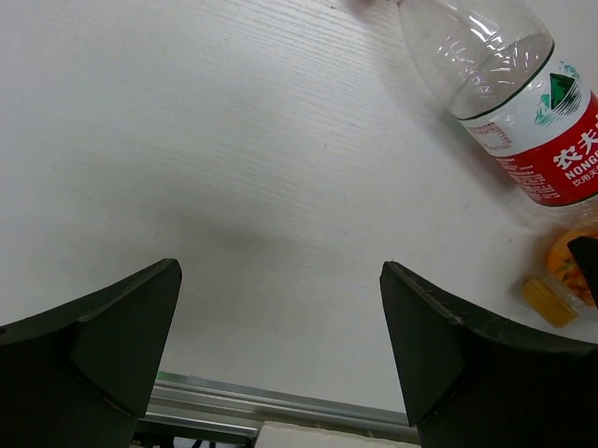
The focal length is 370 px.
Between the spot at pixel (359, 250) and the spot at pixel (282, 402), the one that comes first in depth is the spot at pixel (359, 250).
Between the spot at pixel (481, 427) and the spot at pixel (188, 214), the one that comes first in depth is the spot at pixel (481, 427).
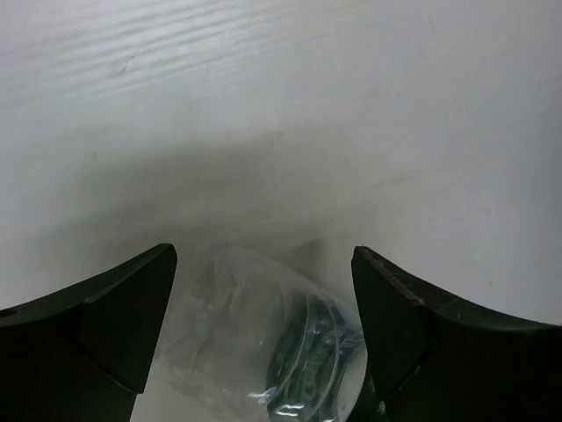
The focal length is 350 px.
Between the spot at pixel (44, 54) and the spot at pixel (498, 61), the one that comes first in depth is the spot at pixel (44, 54).
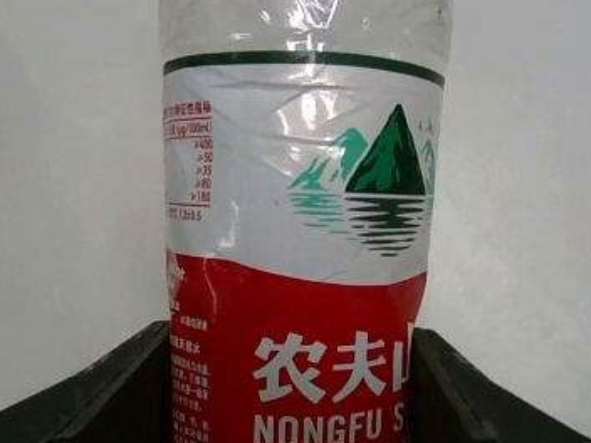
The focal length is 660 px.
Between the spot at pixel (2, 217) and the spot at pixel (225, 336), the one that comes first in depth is the spot at pixel (225, 336).
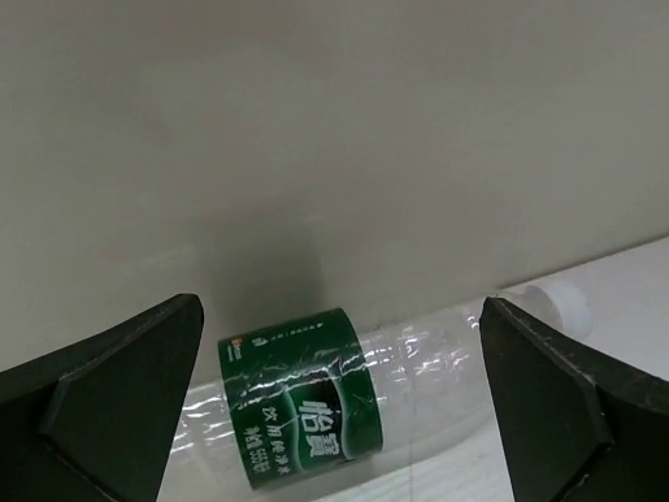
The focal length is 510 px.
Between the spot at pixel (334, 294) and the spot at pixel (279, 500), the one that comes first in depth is the spot at pixel (279, 500).
